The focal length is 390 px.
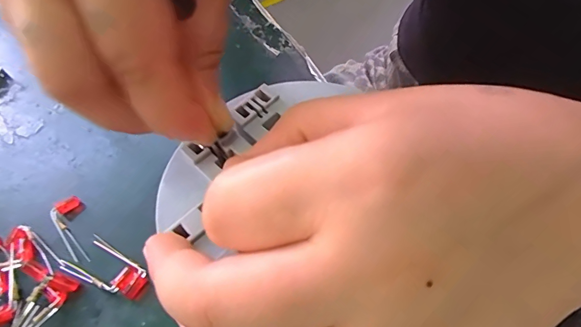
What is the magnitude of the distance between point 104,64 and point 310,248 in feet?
0.258

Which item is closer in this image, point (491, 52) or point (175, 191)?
point (175, 191)

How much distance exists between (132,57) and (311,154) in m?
0.060

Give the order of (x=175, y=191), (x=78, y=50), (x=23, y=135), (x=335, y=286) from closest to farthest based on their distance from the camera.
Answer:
(x=335, y=286) < (x=78, y=50) < (x=175, y=191) < (x=23, y=135)

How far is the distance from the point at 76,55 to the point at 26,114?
0.120 m

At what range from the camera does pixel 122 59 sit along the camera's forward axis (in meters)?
0.110

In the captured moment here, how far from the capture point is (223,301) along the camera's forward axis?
0.085 meters

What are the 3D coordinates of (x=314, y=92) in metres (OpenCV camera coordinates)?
(0.011, -0.032, 0.175)

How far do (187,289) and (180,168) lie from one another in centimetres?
7.5

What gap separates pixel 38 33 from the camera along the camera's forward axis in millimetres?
103

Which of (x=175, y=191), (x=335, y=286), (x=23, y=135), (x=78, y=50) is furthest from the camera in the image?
(x=23, y=135)

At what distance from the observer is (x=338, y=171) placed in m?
0.082

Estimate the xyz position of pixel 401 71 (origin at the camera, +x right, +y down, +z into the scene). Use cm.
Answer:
(9.1, -7.5, 31.9)

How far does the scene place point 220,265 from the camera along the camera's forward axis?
0.092m

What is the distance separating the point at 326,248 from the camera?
82 millimetres

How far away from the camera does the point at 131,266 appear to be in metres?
0.147

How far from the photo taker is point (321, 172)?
0.084m

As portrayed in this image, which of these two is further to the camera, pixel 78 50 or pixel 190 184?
pixel 190 184

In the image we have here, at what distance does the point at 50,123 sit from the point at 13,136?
0.018 metres

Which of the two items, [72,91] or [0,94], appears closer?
[72,91]

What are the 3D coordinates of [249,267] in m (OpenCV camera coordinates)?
(-0.009, 0.023, 0.088)

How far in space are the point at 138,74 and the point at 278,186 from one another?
0.057 m

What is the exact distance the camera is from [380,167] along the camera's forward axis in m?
0.081
